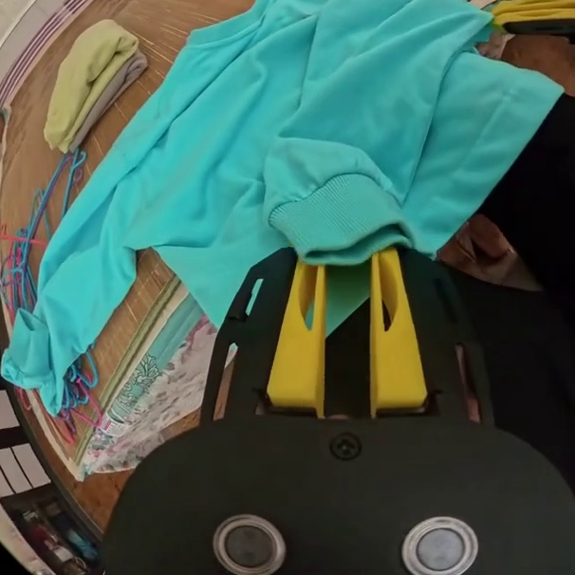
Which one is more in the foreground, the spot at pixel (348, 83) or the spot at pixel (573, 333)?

Of the two, the spot at pixel (348, 83) and the spot at pixel (573, 333), the one nearest the camera is the spot at pixel (573, 333).

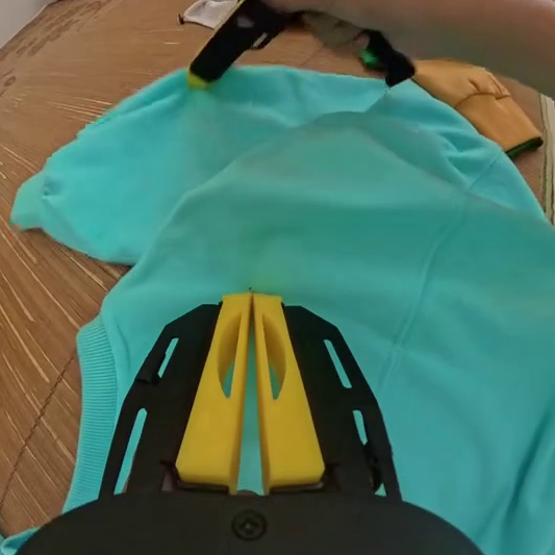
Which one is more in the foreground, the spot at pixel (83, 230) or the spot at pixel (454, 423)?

Of the two, the spot at pixel (83, 230) and the spot at pixel (454, 423), the one nearest the camera is the spot at pixel (454, 423).

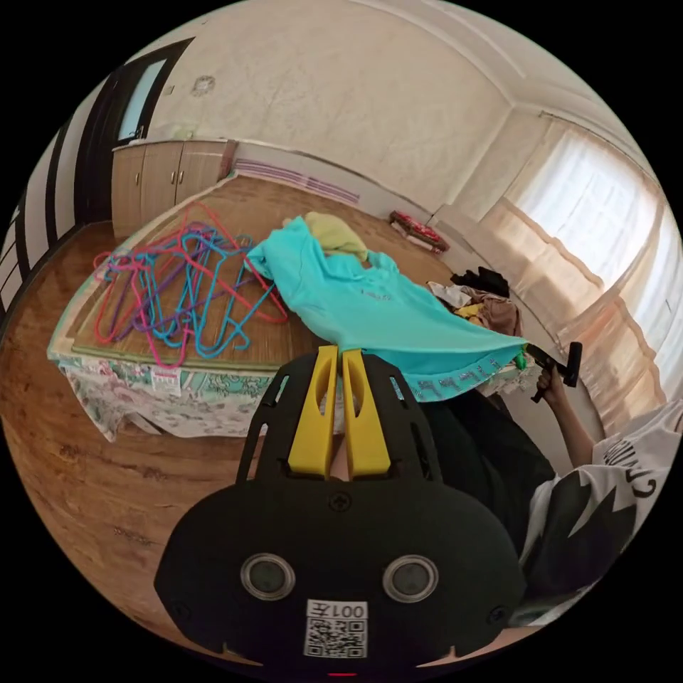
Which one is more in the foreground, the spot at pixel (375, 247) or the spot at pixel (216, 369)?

Of the two, the spot at pixel (375, 247) and the spot at pixel (216, 369), the one nearest the camera is the spot at pixel (216, 369).

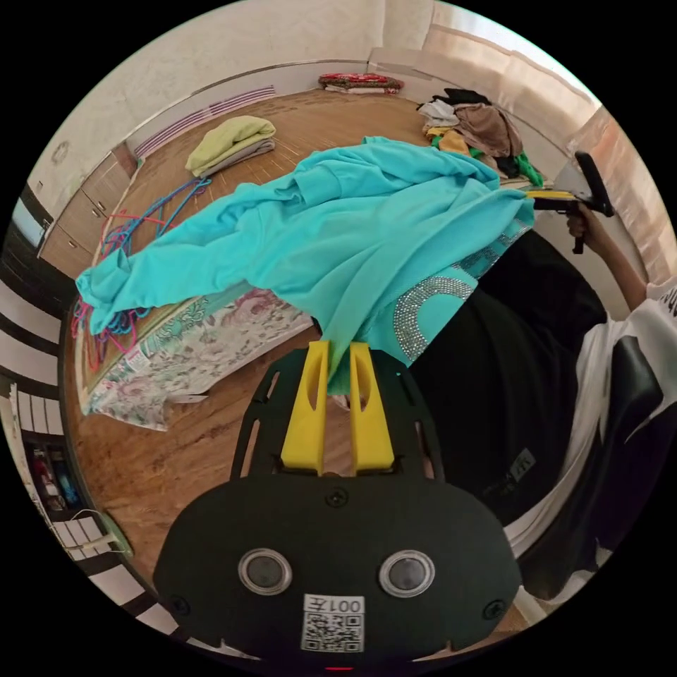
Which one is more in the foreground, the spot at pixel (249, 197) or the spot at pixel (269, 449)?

Of the two, the spot at pixel (249, 197) and the spot at pixel (269, 449), the one nearest the camera is the spot at pixel (269, 449).

